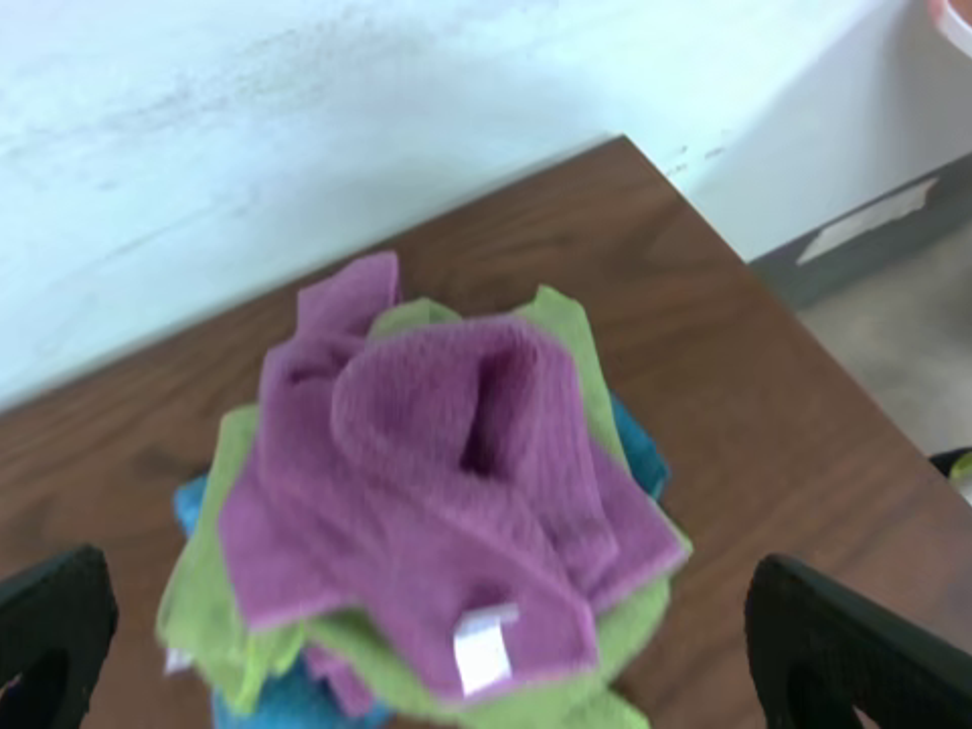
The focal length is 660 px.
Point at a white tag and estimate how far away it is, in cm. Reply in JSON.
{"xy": [476, 640], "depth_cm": 24.2}
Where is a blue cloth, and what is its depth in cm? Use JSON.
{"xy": [296, 691], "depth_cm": 29.5}
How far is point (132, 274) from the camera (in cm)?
37.6
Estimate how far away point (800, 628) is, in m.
0.083
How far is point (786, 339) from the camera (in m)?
0.392
